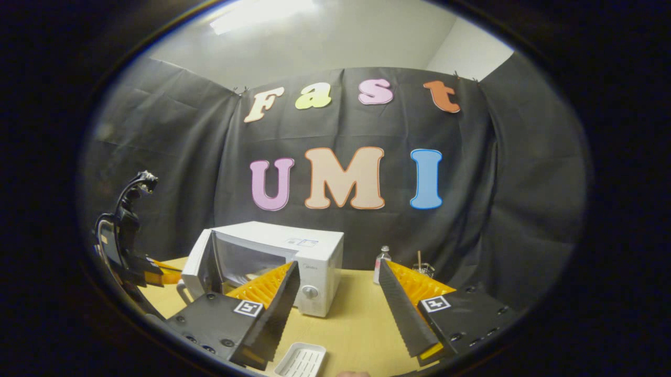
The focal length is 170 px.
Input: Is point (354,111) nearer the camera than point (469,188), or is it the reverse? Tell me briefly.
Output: Depth-wise, of point (354,111) and point (469,188), the nearer is point (469,188).
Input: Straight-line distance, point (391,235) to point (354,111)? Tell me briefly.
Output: The estimated distance from point (354,111) to point (391,235) is 68.9 cm.
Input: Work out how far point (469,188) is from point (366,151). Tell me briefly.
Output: The distance separating point (469,188) and point (366,151) is roughly 52.8 cm.
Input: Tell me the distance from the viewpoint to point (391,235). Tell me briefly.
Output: Measured from the camera, point (391,235) is 65.9 cm away.
